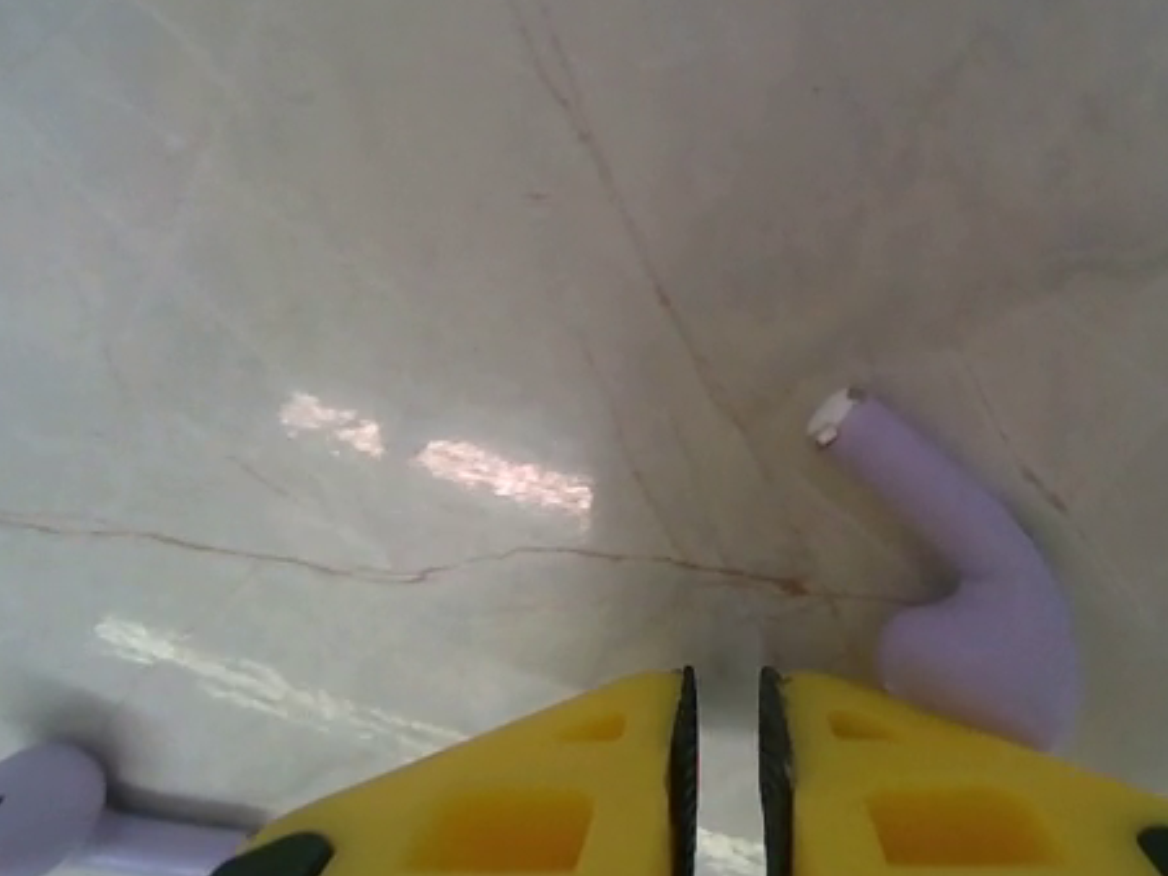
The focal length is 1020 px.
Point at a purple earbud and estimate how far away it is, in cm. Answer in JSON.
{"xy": [34, 815], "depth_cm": 10.8}
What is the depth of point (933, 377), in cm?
8.2
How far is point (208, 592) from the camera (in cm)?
10.5
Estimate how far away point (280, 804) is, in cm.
11.3
